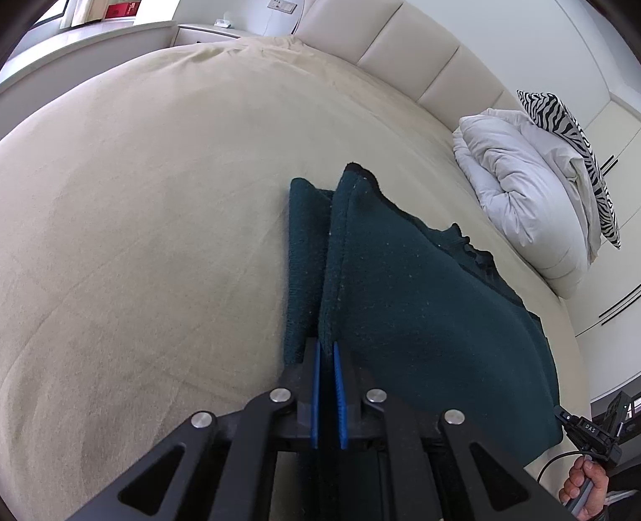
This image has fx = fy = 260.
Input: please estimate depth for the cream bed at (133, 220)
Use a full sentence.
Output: Relative to the camera, the cream bed at (133, 220) sits at a depth of 4.2 inches.
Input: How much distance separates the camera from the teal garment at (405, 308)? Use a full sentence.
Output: The estimated depth of the teal garment at (405, 308) from the camera is 6.2 inches.
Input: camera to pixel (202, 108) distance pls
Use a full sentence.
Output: The z-distance from the camera to pixel (202, 108) is 7.7 inches.
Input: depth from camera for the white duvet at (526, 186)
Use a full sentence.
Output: Looking through the camera, the white duvet at (526, 186) is about 18.1 inches away.
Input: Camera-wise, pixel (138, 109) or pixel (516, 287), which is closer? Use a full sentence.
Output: Comparing how far pixel (138, 109) and pixel (516, 287) are from the camera, the nearer is pixel (138, 109).
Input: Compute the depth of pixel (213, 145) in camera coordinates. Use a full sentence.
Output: Judging by eye, pixel (213, 145) is 6.8 inches from the camera.
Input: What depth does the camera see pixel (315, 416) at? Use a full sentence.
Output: Pixel (315, 416) sits 2.7 inches from the camera.
